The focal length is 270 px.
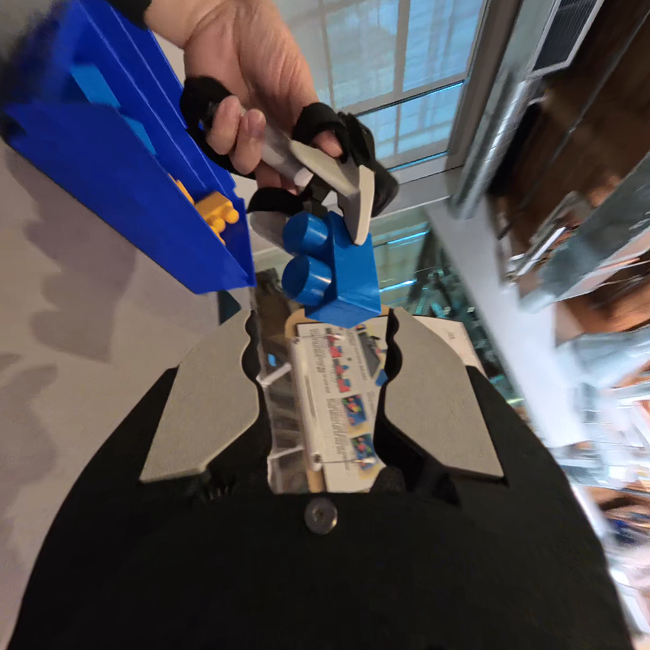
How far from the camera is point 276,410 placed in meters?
3.128

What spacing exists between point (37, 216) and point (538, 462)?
14.15 inches

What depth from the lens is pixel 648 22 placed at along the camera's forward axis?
71.08 inches

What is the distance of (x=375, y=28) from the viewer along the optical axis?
2199 mm

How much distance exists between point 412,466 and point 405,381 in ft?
0.083

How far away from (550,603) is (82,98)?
1.598ft

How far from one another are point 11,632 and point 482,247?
12.209 feet

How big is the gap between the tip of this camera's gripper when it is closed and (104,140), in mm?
248

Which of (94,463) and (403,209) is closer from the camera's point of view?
(94,463)

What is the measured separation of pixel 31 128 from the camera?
0.701 feet

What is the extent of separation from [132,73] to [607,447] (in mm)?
3189

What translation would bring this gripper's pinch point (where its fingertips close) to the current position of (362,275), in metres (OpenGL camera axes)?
(0.025, 0.024, -0.022)

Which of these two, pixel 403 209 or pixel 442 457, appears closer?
pixel 442 457

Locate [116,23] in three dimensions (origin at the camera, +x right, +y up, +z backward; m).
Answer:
(-0.231, 0.333, -0.302)

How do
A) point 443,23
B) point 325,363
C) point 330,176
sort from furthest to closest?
point 443,23
point 325,363
point 330,176

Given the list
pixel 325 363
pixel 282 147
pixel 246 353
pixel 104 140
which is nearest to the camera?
pixel 246 353

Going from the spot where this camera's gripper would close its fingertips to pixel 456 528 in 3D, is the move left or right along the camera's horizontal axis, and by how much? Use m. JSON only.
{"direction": "right", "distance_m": 0.025}

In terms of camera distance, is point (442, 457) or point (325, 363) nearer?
point (442, 457)

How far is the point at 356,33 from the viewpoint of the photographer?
7.215 feet

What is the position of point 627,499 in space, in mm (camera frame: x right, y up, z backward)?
(3071, -1773, -2765)

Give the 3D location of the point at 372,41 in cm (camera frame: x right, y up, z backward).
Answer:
(39.6, 235.8, -227.0)

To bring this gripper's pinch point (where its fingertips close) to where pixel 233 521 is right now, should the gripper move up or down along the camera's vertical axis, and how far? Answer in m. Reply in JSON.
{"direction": "down", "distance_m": 0.042}

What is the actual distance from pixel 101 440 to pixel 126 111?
416 mm

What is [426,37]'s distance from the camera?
2321 millimetres

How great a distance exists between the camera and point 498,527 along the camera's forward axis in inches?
2.04

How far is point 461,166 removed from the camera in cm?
345.8

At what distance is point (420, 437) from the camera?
2.69 inches
